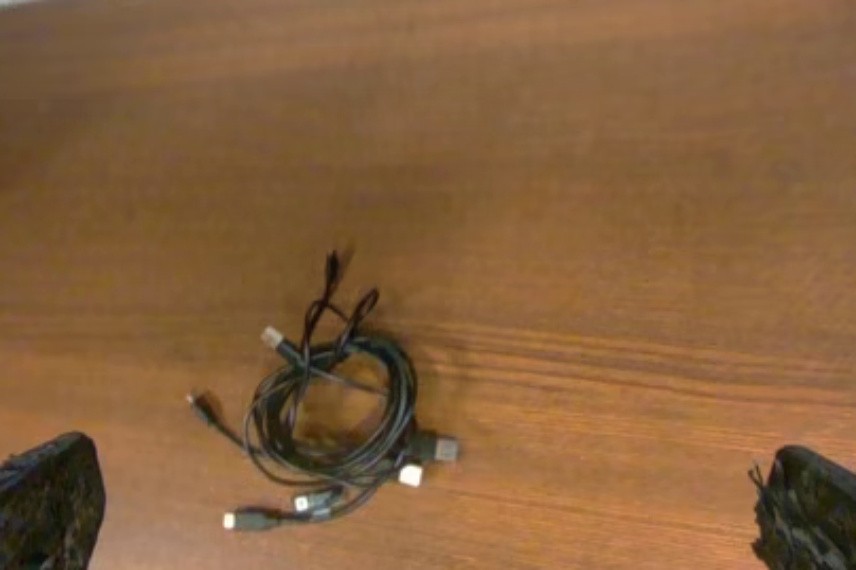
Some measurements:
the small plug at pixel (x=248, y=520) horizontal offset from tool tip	left 124 mm
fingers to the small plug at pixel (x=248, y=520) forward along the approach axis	250 mm
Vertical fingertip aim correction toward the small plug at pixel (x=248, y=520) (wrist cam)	down
